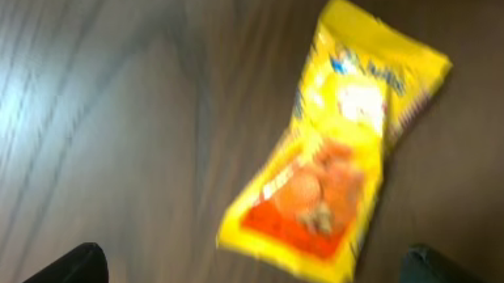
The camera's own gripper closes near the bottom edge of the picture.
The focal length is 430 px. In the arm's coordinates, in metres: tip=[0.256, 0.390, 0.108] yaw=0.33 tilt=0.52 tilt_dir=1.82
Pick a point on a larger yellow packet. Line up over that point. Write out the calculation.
Larger yellow packet: pixel (299, 214)
Spot straight below the gripper: (237, 216)
Offset right in the picture ~ 0.027 m
Offset up in the picture ~ 0.001 m
Picture right, in the arm's axes = (cos(yaw), sin(yaw)) = (cos(0.33), sin(0.33)) = (0.946, 0.324)
Picture up, in the arm's axes = (-sin(yaw), cos(yaw)) = (-0.324, 0.946)
Move = offset right * picture right + offset up * picture up = 0.027 * (0.946, 0.324) + 0.001 * (-0.324, 0.946) = (0.025, 0.010) m
Goal = tip + move = (0.256, 0.390) + (0.025, 0.010) = (0.281, 0.400) m
Distance to move = sqrt(0.025**2 + 0.010**2) = 0.027 m
Already lined up (within 0.02 m)? 0.027 >= 0.02, so no
